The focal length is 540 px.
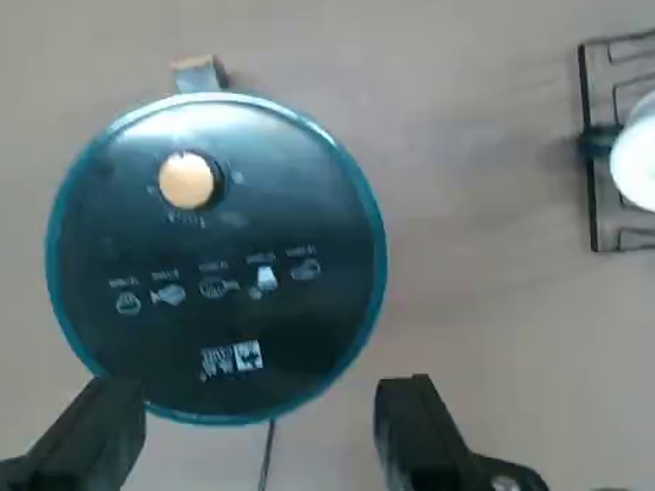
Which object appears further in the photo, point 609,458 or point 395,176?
point 609,458

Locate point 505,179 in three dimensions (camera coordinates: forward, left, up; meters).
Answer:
(0.596, -0.193, 0.072)

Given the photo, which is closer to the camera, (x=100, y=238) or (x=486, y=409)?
(x=100, y=238)

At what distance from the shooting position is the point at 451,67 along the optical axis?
57.4cm

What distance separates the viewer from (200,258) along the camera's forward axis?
326 millimetres

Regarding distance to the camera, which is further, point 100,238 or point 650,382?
point 650,382

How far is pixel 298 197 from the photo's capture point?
324mm

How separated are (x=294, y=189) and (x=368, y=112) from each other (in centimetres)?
28.4

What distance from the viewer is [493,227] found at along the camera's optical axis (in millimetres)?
603

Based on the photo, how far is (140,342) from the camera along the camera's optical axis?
33.2 cm

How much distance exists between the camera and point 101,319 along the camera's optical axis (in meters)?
0.329

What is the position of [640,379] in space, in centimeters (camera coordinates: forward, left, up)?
(64.0, -35.5, -15.2)

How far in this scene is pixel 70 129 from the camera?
0.563 m

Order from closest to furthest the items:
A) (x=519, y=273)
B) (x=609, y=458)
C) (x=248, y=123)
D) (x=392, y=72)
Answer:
(x=248, y=123)
(x=392, y=72)
(x=519, y=273)
(x=609, y=458)

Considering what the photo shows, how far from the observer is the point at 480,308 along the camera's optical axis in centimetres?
61.7

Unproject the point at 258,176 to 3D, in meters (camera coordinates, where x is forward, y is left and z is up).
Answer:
(0.320, 0.042, 0.041)

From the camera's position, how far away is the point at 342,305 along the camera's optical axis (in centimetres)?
33.6

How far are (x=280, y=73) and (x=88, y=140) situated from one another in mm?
219

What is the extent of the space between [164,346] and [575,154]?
48.1cm

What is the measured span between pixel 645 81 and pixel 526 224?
7.62 inches

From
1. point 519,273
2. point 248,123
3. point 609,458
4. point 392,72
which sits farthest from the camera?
point 609,458

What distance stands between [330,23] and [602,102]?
0.301m

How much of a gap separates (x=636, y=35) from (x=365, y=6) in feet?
0.937
